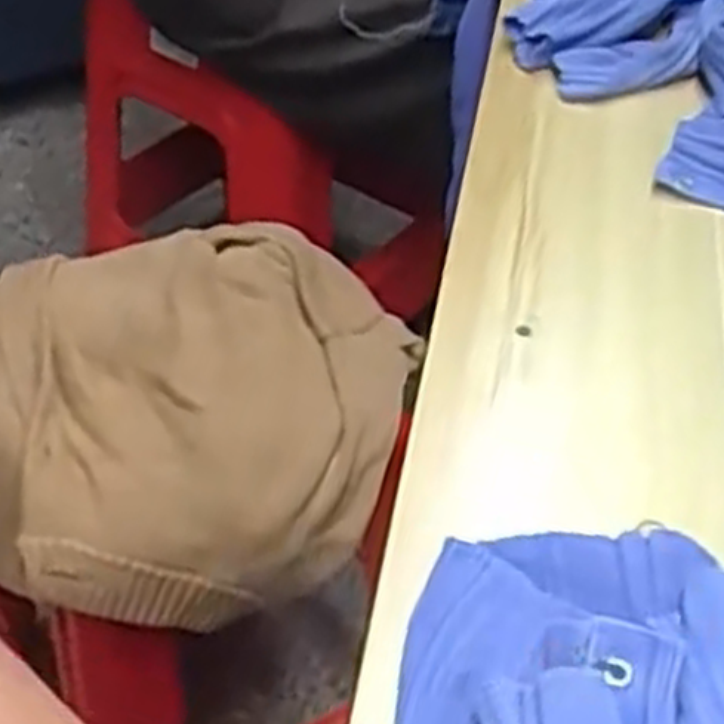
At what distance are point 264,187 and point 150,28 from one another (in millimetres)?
202

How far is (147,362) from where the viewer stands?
2.818ft

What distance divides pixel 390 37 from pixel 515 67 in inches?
10.08

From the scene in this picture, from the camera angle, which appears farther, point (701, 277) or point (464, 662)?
point (701, 277)

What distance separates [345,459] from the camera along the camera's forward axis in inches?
31.89

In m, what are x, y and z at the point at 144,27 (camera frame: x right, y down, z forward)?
(-0.227, -0.348, 1.209)

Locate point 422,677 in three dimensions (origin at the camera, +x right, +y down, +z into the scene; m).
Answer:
(0.022, 0.112, 0.434)

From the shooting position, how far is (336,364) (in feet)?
2.80

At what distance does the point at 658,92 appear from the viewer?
0.71 meters

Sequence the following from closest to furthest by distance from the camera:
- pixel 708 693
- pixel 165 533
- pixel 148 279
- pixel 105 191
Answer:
pixel 708 693 < pixel 165 533 < pixel 148 279 < pixel 105 191

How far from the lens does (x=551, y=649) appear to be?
1.419 feet

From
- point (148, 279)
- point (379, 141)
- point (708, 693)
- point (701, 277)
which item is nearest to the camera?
point (708, 693)

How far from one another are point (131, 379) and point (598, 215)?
360mm

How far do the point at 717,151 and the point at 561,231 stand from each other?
0.10 m

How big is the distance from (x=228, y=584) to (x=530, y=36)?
411 millimetres

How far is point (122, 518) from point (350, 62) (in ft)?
1.58

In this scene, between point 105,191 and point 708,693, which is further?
point 105,191

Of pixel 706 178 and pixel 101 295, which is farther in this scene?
pixel 101 295

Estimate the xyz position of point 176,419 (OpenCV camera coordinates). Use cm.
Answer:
(-12.8, 4.0, 82.2)

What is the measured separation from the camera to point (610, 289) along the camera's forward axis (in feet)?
2.31

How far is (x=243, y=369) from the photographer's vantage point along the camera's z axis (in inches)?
33.21

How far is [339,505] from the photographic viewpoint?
813 millimetres

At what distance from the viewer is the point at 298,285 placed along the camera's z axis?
87.3cm
